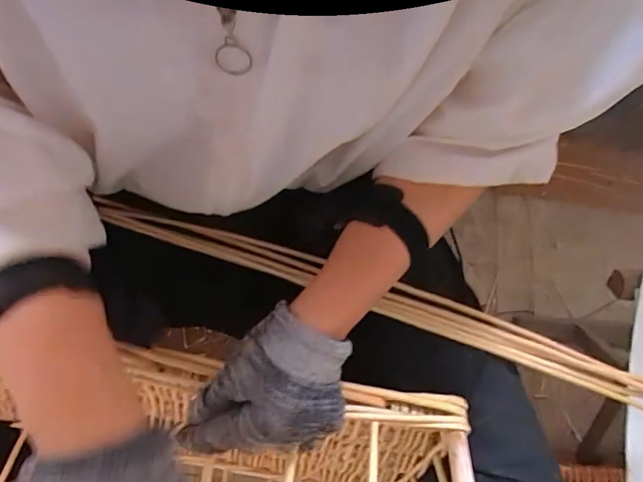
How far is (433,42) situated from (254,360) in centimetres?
21.5

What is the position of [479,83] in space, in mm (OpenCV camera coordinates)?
(94, -94, 265)

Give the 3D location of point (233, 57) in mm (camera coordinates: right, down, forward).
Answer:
(-49, -102, 241)

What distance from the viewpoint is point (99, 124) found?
0.872ft

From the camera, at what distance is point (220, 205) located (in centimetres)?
33.0

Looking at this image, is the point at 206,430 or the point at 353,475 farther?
the point at 353,475

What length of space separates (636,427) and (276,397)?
41.1 centimetres

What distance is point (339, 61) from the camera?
24.2cm

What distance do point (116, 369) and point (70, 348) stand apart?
2.5cm

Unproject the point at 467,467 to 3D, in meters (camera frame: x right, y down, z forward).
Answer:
(0.106, 0.165, 0.323)

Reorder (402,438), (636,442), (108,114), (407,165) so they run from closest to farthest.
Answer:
(108,114) → (407,165) → (402,438) → (636,442)

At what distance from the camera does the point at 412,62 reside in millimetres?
245

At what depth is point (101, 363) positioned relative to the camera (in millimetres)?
219

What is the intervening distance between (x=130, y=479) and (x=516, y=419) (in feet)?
0.968

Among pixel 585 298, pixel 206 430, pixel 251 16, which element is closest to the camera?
pixel 251 16

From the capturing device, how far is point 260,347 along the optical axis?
11.18 inches

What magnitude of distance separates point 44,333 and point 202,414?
0.402ft

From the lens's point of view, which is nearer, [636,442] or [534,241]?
[636,442]

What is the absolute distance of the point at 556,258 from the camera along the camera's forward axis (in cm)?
86.4

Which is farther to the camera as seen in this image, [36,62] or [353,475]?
[353,475]

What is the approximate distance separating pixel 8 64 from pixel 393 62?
0.665ft

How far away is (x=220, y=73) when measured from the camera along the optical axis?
0.814ft

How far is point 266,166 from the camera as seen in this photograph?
0.966 feet
